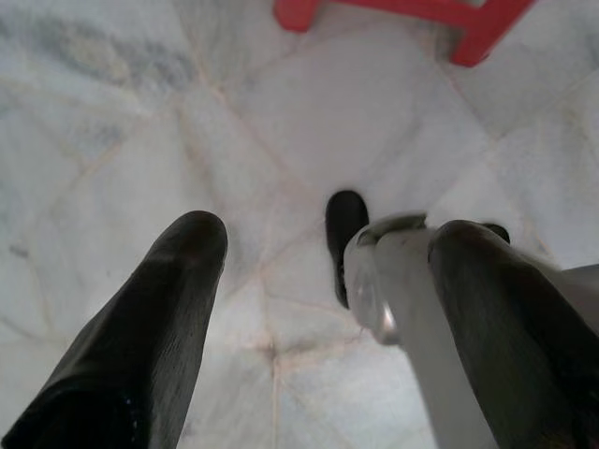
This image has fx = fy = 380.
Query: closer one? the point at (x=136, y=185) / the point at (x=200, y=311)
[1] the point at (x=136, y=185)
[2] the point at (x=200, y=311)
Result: [2]
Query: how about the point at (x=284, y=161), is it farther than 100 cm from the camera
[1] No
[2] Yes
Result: [1]
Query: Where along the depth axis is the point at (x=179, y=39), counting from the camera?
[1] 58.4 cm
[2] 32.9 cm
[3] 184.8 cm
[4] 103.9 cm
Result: [1]
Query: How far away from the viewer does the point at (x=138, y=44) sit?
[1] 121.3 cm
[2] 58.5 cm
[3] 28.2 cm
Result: [2]
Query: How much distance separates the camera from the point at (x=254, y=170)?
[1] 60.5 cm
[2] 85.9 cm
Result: [1]
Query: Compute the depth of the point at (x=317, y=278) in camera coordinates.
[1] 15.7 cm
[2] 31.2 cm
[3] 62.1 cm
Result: [3]
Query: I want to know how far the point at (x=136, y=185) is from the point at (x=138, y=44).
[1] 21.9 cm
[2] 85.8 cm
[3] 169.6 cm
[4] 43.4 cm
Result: [1]
